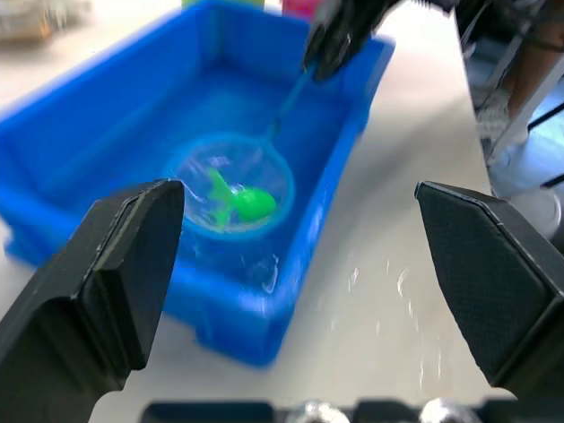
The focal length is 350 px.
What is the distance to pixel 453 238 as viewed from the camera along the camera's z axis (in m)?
0.082

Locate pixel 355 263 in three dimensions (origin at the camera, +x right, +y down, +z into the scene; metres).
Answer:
(0.053, 0.037, 0.257)

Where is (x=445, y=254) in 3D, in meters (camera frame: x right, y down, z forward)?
(0.040, 0.011, 0.087)

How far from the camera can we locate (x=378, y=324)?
23.0 centimetres

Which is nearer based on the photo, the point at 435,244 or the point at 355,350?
the point at 435,244

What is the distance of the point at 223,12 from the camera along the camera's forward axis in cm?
33.2

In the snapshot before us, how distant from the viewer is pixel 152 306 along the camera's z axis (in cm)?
7.2

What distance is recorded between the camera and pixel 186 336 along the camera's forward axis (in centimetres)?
19.8

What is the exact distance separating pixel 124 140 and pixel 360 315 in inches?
8.98

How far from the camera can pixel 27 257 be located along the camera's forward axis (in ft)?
0.683

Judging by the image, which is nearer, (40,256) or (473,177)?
(40,256)

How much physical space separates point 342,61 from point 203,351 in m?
0.205

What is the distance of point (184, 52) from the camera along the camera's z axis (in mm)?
334

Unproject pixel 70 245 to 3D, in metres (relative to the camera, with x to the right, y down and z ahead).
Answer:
(-0.037, 0.006, 0.061)

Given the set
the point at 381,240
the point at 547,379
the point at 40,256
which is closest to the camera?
the point at 547,379

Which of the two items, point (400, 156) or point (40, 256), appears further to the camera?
point (400, 156)

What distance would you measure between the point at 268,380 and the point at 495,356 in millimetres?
153

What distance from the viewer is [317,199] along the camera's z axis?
0.194m

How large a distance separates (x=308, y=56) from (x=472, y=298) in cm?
21.7

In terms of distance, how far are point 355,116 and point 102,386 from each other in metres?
0.217

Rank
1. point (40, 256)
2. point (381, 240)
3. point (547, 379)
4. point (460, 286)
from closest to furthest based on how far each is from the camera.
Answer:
point (547, 379) → point (460, 286) → point (40, 256) → point (381, 240)

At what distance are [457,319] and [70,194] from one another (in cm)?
25.3

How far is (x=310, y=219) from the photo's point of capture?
0.609 feet
